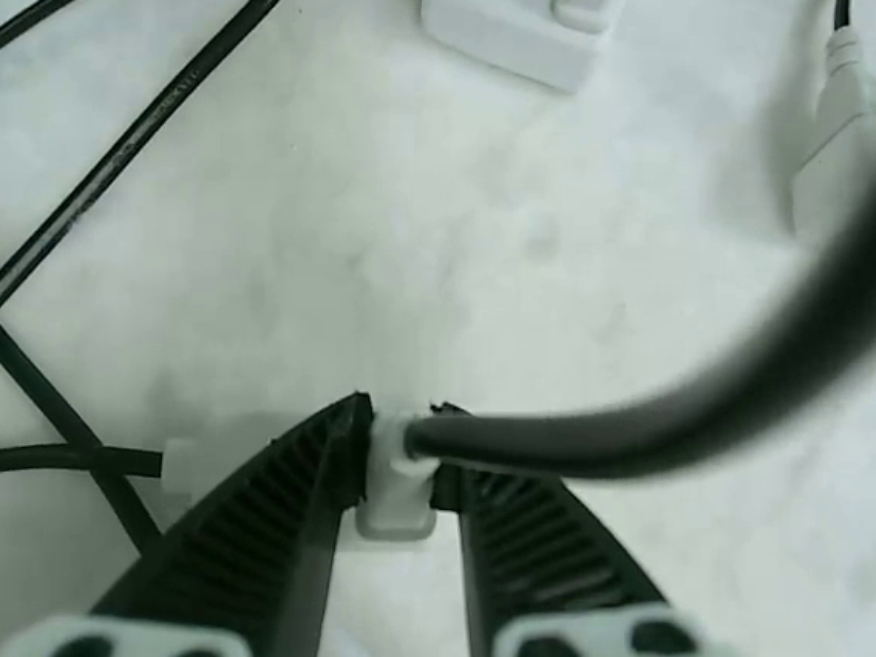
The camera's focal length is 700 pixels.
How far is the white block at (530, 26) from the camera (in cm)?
16.9
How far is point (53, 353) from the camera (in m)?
0.154
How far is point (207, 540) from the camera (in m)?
0.093
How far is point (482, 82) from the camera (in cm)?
17.7
